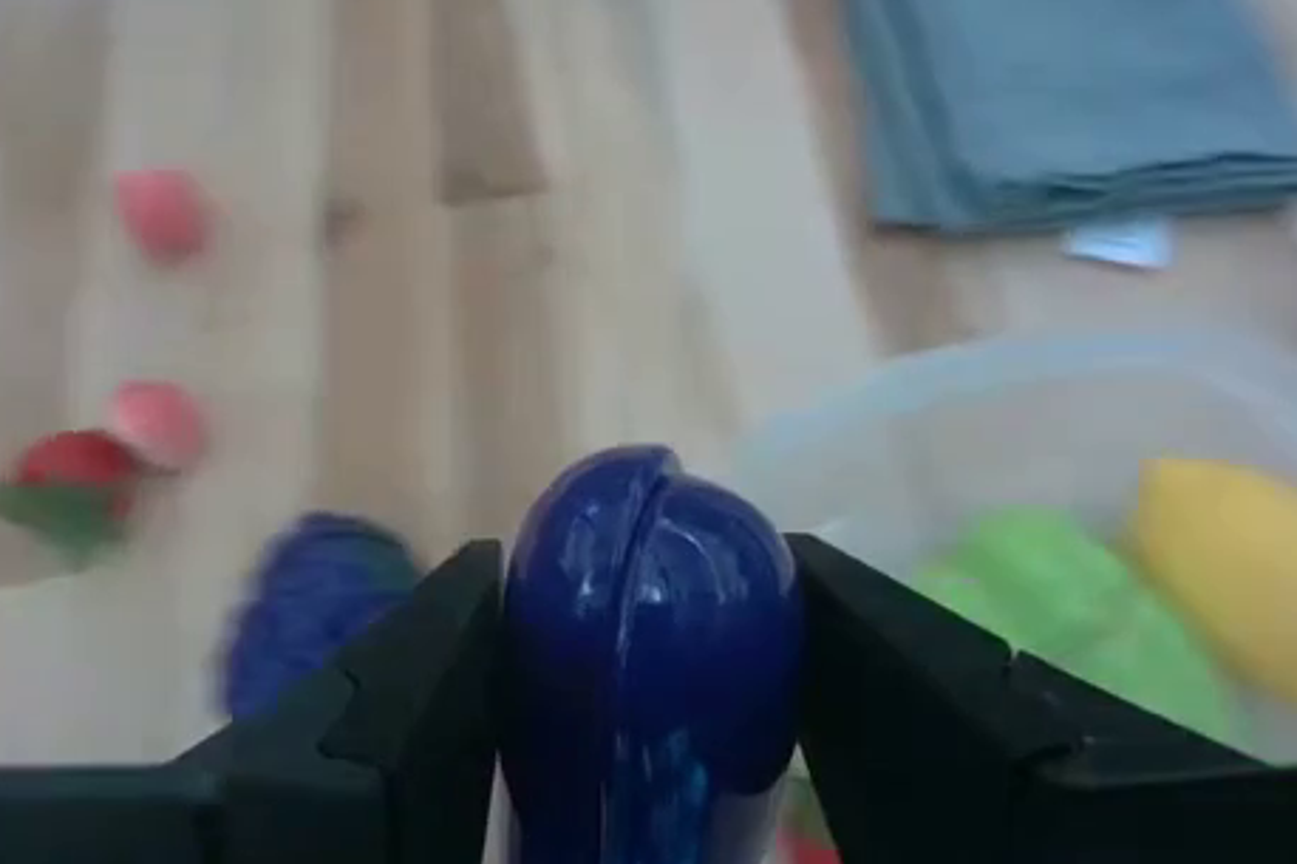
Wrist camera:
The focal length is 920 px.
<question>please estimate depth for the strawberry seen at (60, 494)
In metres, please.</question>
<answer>0.27 metres</answer>
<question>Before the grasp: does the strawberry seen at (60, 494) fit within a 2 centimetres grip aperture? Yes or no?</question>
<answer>No</answer>
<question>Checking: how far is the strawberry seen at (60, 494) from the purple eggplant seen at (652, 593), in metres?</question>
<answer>0.24 metres</answer>
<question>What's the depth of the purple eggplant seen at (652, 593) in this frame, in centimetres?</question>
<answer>8 centimetres</answer>
